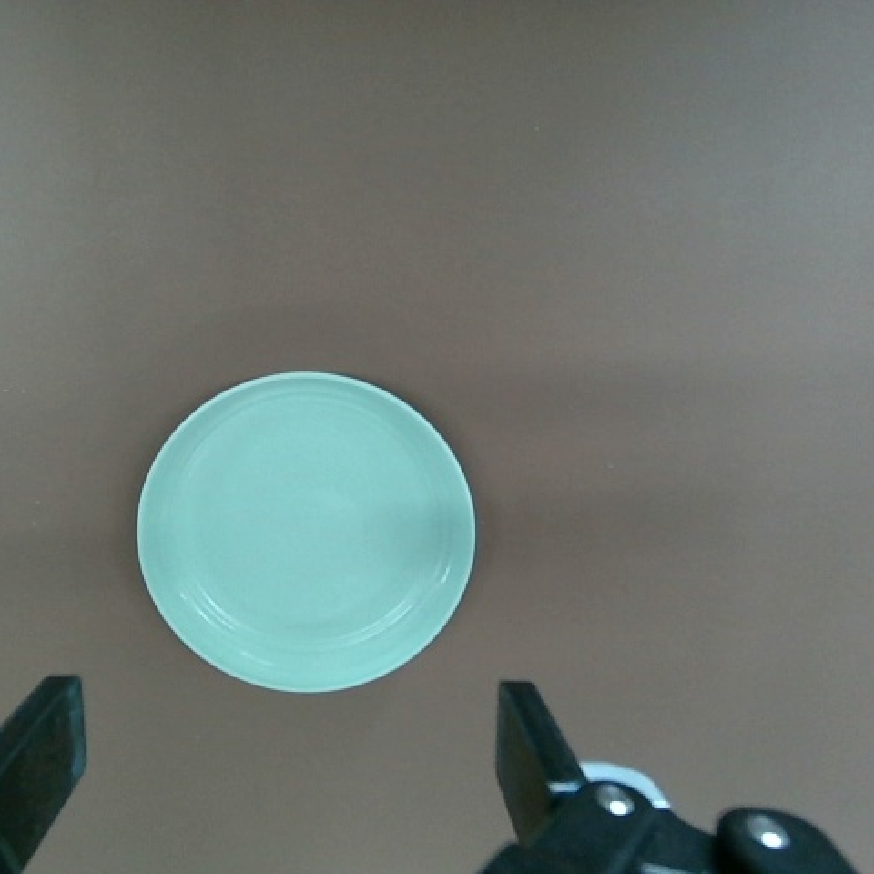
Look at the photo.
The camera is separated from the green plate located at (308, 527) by 43.7cm.
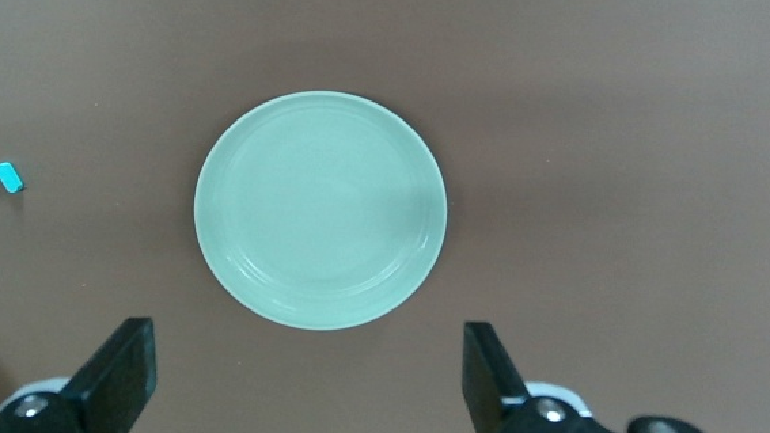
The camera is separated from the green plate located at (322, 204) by 43.5cm.
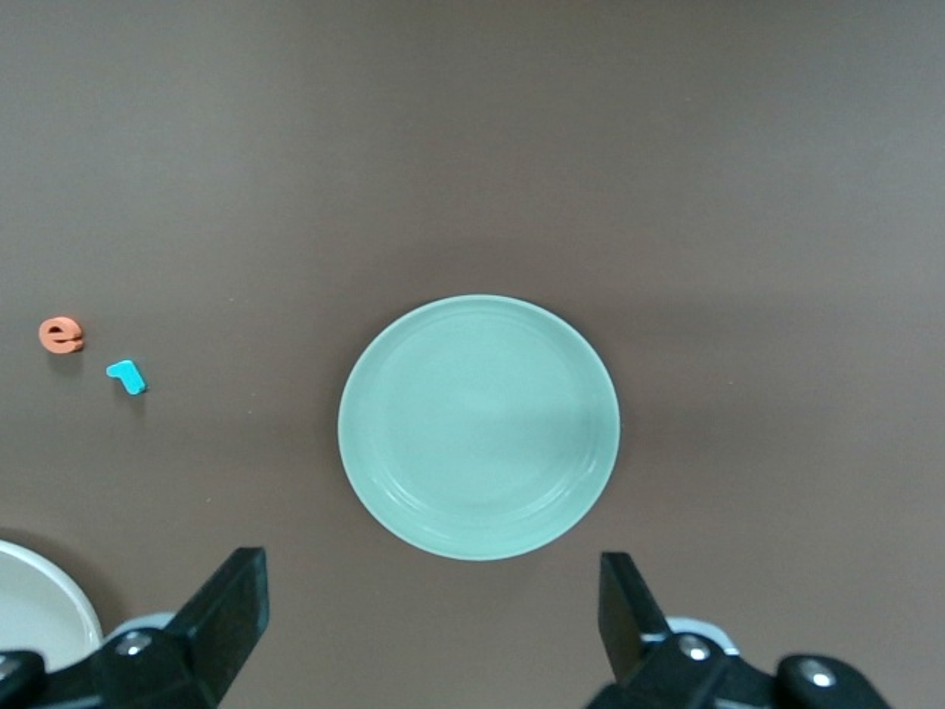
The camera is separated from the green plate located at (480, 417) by 42.5cm.
